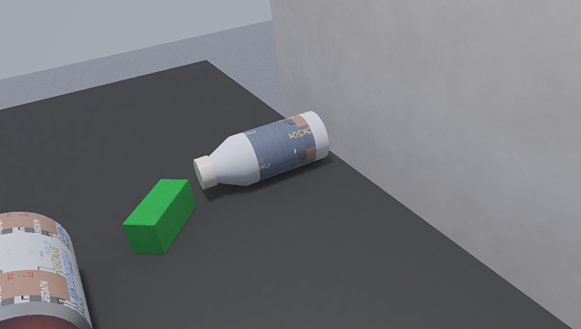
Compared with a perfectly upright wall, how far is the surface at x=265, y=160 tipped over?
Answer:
12 deg.
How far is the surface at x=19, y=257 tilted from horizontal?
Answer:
25 deg.
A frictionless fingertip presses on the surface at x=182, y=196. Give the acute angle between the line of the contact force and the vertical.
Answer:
90 deg.
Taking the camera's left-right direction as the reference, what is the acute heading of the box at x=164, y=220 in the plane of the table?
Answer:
79 deg.
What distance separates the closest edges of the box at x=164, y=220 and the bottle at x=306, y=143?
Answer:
12 mm.
